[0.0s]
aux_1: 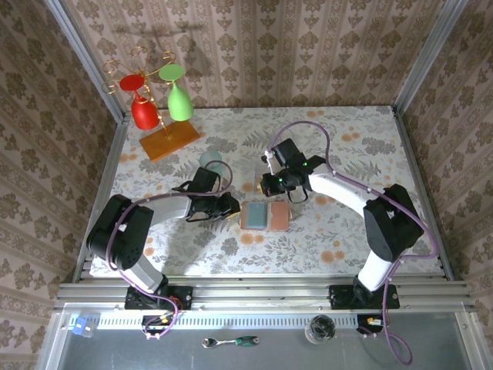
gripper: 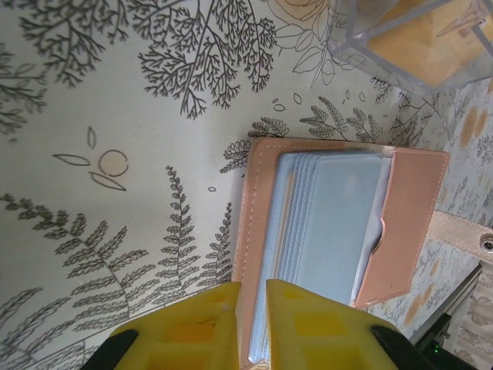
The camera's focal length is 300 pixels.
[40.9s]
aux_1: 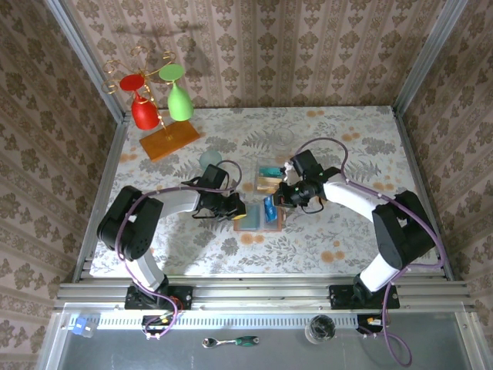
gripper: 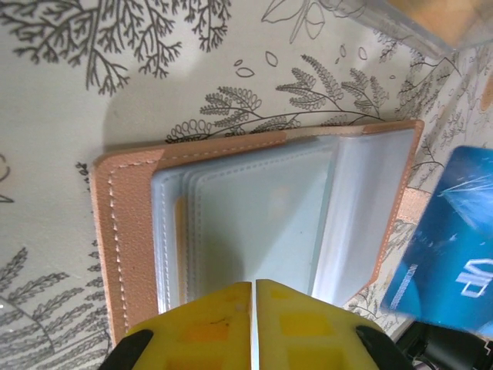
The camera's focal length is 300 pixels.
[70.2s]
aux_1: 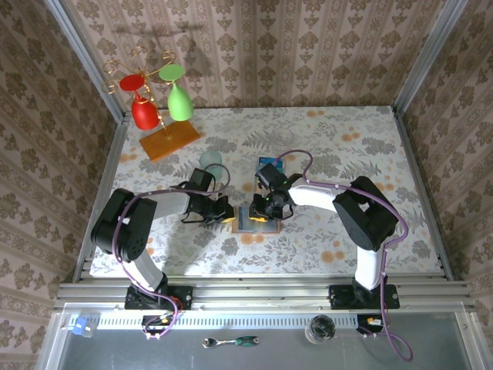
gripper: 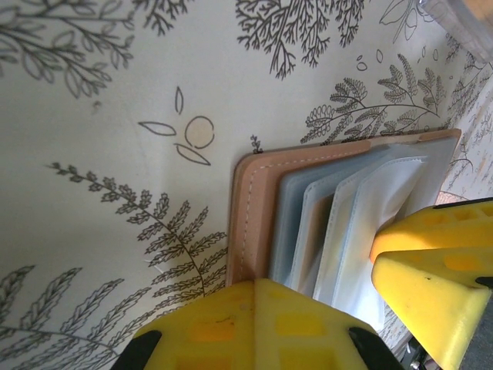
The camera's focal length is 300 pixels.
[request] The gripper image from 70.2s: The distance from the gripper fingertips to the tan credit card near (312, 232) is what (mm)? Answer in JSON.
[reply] {"answer_mm": 27}
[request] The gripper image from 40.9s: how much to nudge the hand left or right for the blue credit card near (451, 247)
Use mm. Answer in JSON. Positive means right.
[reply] {"right_mm": 80}
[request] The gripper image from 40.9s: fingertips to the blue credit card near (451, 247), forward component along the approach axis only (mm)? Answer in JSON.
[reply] {"answer_mm": 29}
